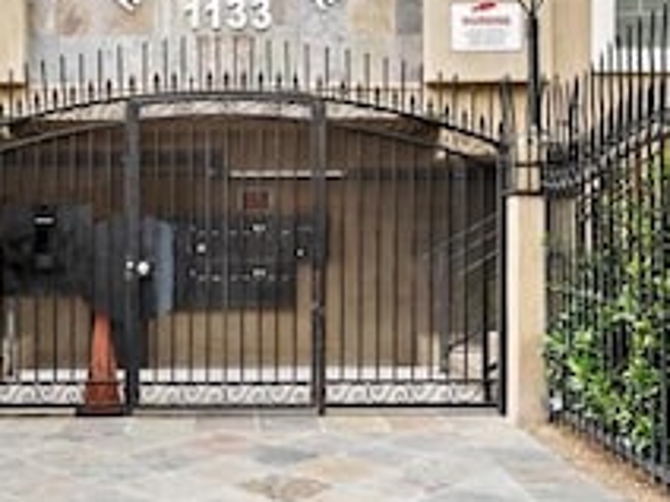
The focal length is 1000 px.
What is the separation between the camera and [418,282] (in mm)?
9944

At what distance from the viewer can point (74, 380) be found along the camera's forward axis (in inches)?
337

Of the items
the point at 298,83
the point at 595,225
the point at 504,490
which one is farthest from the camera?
the point at 298,83

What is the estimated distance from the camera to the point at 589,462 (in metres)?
6.76

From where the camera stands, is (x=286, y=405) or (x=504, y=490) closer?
(x=504, y=490)

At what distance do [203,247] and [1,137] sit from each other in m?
1.94

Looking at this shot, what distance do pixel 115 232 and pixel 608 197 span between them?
150 inches

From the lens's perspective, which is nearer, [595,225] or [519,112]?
[595,225]

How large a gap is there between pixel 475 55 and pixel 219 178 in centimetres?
269

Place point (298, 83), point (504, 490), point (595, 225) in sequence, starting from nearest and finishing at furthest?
1. point (504, 490)
2. point (595, 225)
3. point (298, 83)

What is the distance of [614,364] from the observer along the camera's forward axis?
22.5 feet

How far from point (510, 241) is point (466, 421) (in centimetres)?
144

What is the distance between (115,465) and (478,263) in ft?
12.7

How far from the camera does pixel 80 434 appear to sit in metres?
7.27

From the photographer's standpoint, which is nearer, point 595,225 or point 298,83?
point 595,225

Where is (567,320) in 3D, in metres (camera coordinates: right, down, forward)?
(1.68, 0.50, 7.60)

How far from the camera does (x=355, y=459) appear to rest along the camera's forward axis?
6698 millimetres

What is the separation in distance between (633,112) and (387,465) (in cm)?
278

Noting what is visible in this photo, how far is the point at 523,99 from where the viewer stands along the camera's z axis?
8788 mm

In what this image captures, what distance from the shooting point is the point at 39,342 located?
9570 mm

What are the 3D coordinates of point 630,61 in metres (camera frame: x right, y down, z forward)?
(2.56, -1.68, 8.98)

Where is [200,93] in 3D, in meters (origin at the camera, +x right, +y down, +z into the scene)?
(-1.07, -1.25, 7.81)

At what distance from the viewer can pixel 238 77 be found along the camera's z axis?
8586 mm
